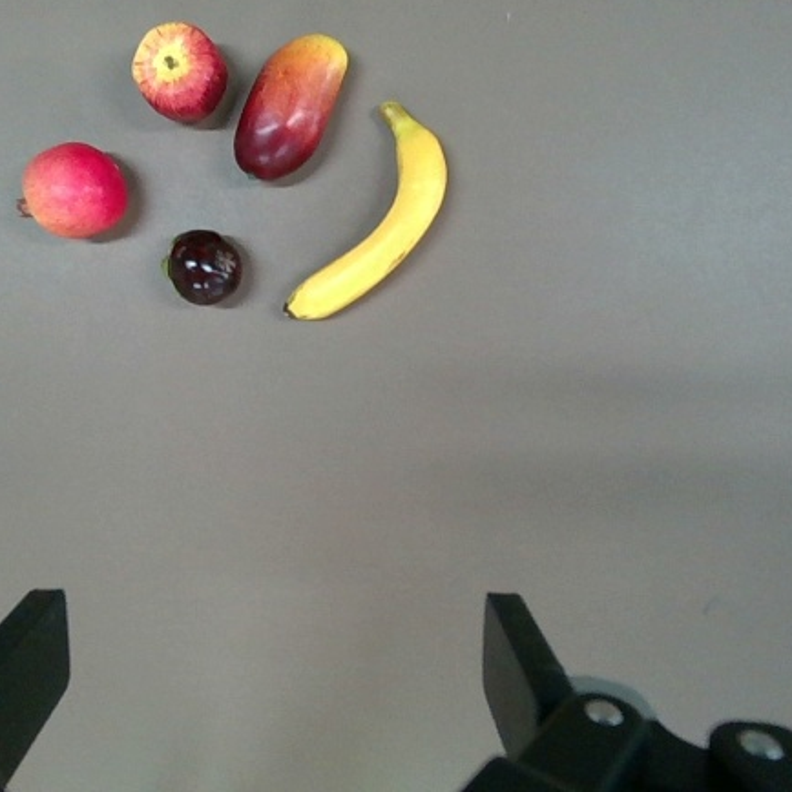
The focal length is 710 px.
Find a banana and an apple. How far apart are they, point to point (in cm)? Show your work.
Banana: at (385, 223), depth: about 56.0 cm
Apple: at (179, 73), depth: about 52.9 cm
Difference in the image plane: about 19.0 cm
Depth difference = 56.0 - 52.9 = 3.1 cm
Total distance = sqrt(difference in the image plane^2 + depth difference^2) = sqrt(19.0^2 + 3.1^2) = 19.3 cm
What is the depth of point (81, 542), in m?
0.647
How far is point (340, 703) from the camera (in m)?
0.647
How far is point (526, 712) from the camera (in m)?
0.120
